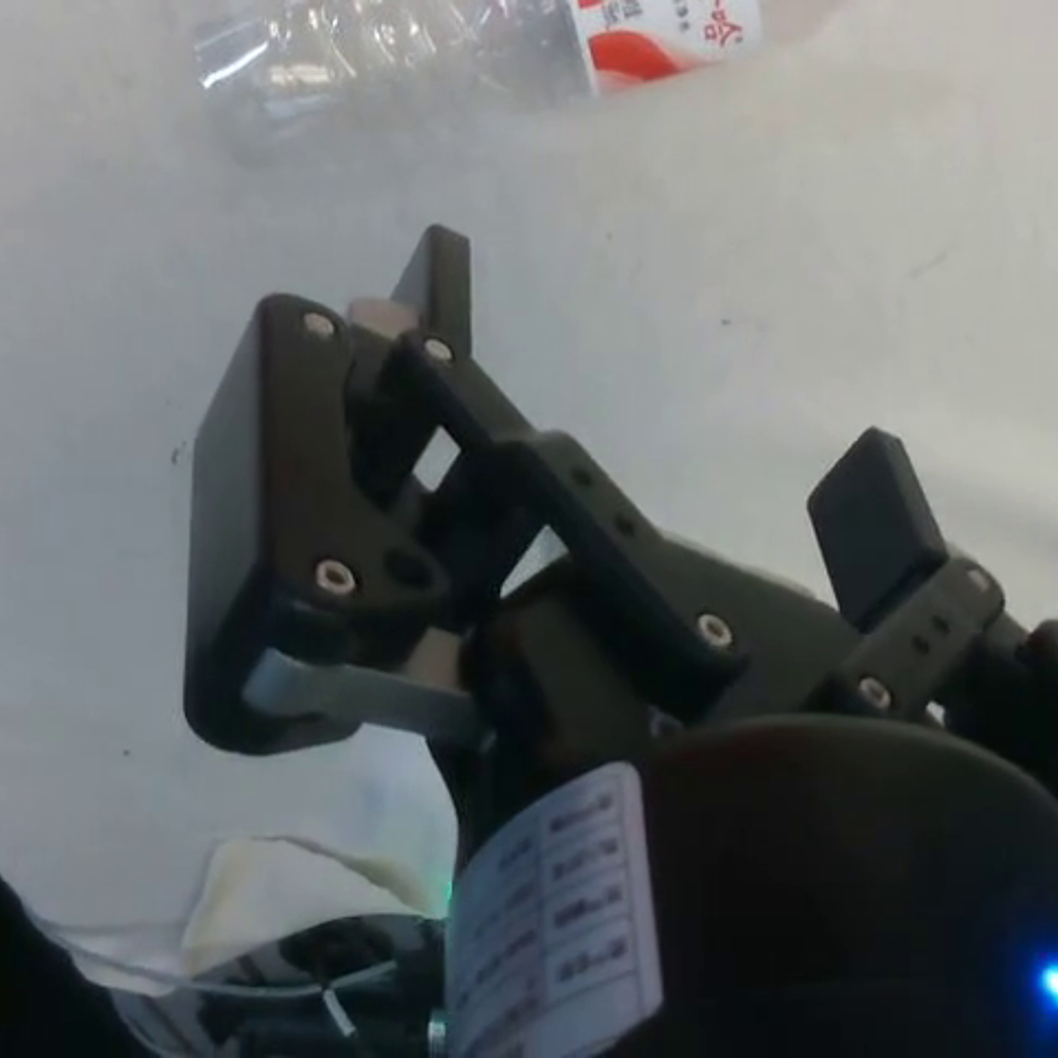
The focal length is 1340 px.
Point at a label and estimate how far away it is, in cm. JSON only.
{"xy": [635, 42], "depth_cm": 36.4}
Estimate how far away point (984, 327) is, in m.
0.51
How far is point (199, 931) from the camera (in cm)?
78.4
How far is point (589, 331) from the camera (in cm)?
50.6
